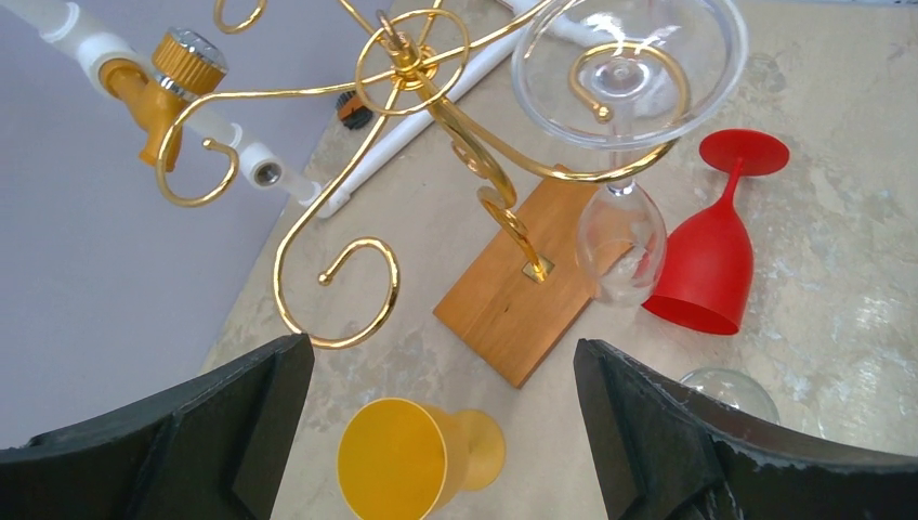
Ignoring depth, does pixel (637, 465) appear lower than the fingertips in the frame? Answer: Yes.
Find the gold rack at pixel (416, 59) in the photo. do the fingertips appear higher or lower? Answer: The fingertips are lower in the photo.
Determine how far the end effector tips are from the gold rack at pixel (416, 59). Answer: The straight-line distance between the gripper tips and the gold rack at pixel (416, 59) is 0.13 m.
